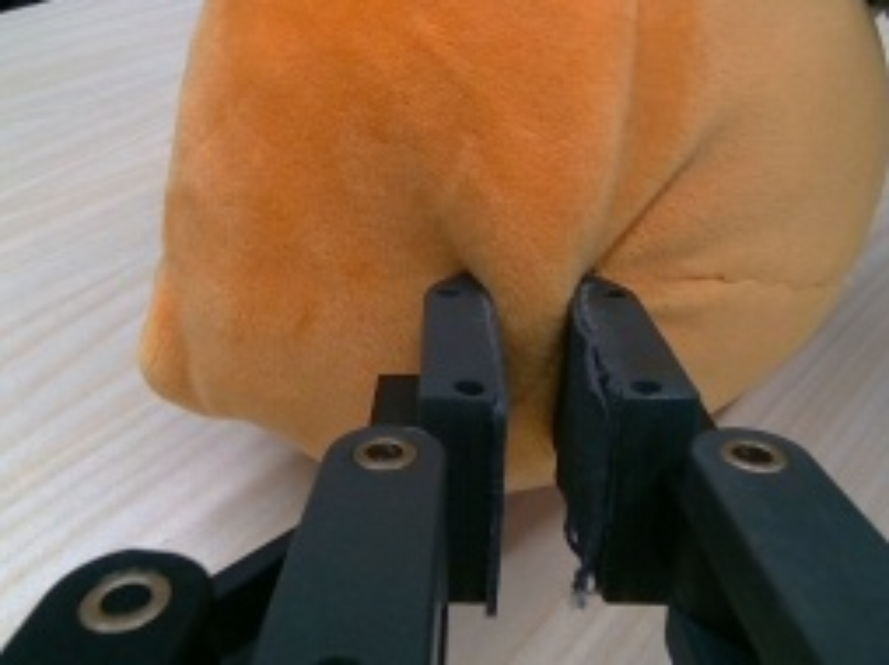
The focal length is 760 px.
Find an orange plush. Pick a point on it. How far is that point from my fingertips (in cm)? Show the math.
Where the fingertips would meet: pixel (523, 351), depth ≈ 11.4 cm
Orange plush: pixel (505, 145), depth ≈ 11.1 cm
Forward = object depth - fingertip depth = 11.1 - 11.4 = -0.3 cm
Right of the fingertips ≈ -0.3 cm
Down from the fingertips ≈ -3.0 cm
Straight-line distance = √(forward² + right² + down²) = √((-0.3)² + (-0.3)² + (-3.0)²) = 3.0 cm
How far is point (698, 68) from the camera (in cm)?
11.5
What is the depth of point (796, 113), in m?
0.12
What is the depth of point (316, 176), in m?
0.12
